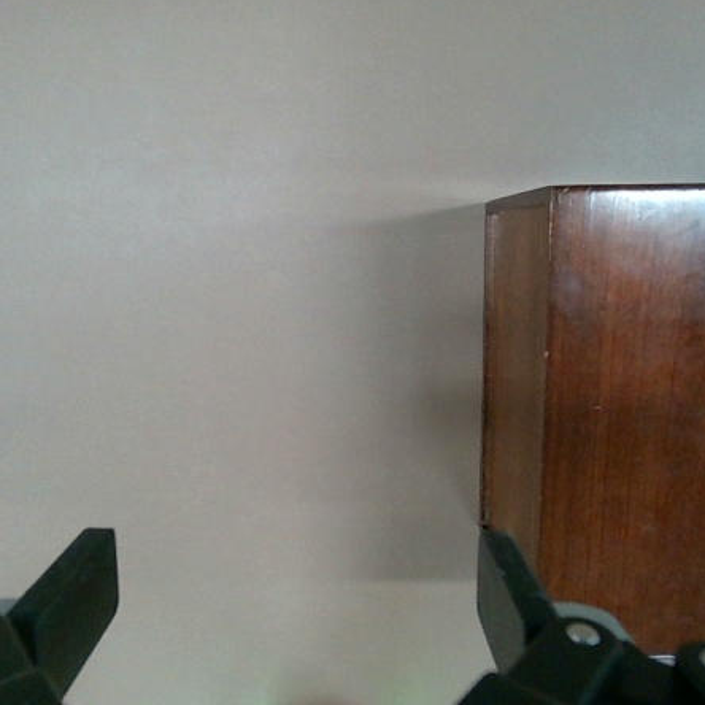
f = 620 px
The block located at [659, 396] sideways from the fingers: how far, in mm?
It comes to 233 millimetres to the right.
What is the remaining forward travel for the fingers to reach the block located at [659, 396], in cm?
Close to 25.8 centimetres.
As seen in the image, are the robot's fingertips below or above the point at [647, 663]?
The robot's fingertips appear above the point at [647, 663] in the image.
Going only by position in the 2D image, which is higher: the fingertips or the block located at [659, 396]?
The block located at [659, 396] is higher in the 2D image.
